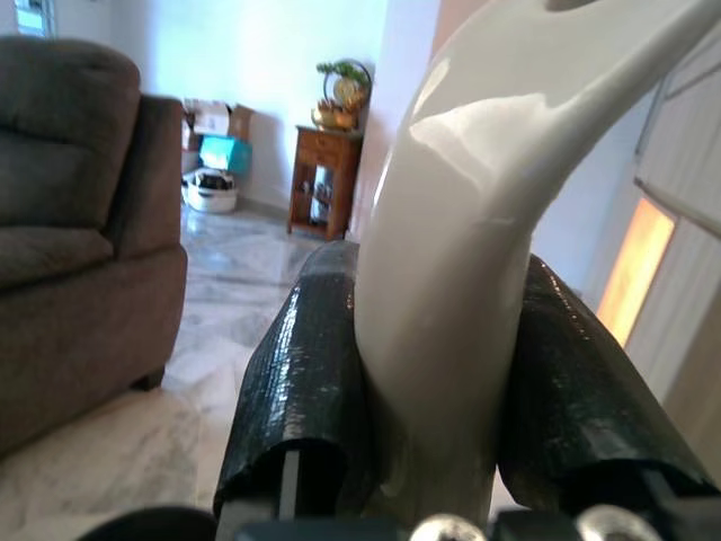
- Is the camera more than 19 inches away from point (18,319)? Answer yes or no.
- yes
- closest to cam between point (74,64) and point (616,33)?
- point (616,33)
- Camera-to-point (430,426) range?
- roughly 2.4 inches
